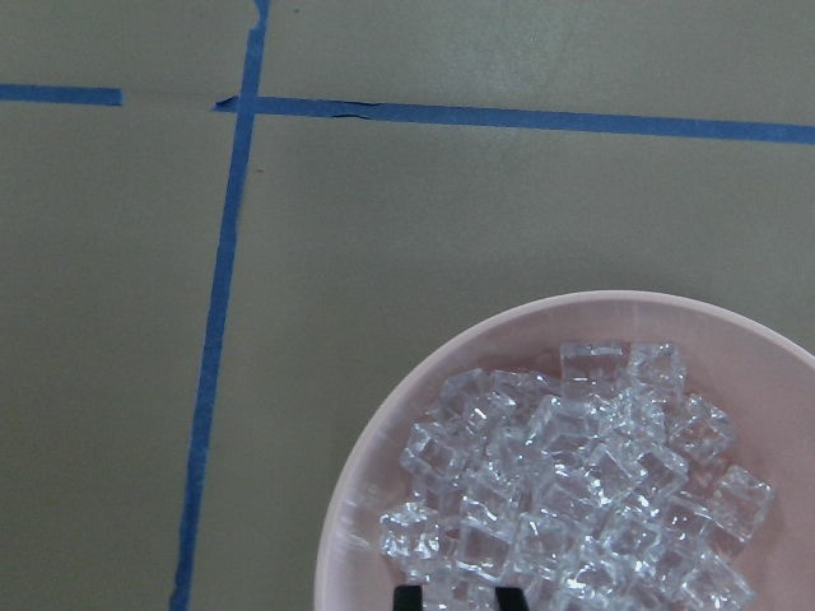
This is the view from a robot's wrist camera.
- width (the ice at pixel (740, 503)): 0.024 m
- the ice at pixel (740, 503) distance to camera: 0.245 m
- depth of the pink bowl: 0.214 m
